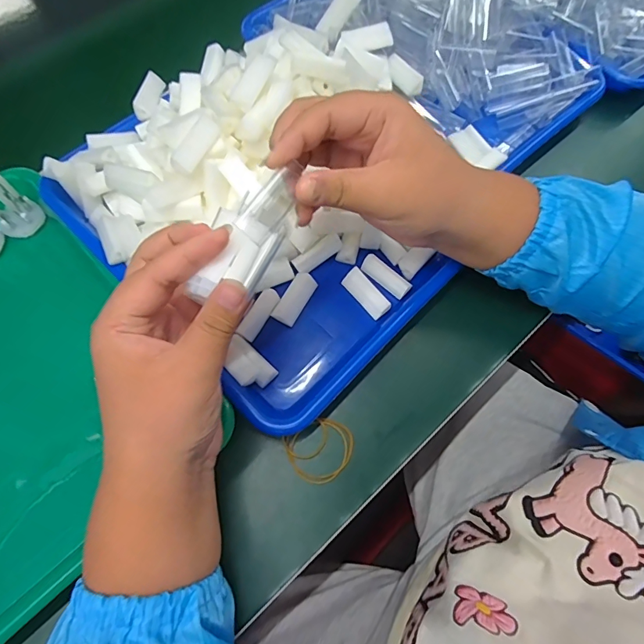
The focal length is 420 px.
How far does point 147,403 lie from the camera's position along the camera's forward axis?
0.709 feet

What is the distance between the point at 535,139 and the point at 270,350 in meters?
0.34

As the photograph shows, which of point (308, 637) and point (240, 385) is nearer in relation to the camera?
point (240, 385)

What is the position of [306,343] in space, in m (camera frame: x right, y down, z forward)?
(-0.013, 0.018, 0.350)

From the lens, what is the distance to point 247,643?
1.321 feet

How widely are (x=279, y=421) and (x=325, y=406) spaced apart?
0.130 feet

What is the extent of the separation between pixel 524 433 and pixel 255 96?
16.85 inches

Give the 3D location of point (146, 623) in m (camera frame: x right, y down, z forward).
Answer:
(-0.088, 0.152, 0.209)

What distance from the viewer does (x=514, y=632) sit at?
0.716ft

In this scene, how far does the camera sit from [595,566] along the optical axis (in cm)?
23.5

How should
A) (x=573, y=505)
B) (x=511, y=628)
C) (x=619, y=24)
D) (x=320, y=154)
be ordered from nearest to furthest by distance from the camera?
(x=511, y=628), (x=573, y=505), (x=320, y=154), (x=619, y=24)

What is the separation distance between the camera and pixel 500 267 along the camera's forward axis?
1.025 ft

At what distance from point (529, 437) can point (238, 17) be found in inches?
69.21

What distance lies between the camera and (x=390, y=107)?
0.818 ft

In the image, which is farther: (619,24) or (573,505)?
(619,24)

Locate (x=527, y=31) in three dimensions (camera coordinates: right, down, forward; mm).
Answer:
(211, -299, 428)

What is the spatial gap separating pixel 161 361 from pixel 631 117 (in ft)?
1.77

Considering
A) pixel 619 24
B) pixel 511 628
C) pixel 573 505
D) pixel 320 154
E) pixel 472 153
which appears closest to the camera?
pixel 511 628

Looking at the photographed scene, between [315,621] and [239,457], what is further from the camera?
[315,621]

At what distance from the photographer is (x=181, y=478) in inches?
9.03

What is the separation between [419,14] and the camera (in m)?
0.41

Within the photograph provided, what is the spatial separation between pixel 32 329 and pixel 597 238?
0.57 meters

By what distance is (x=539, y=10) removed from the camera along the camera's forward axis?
43.3 cm
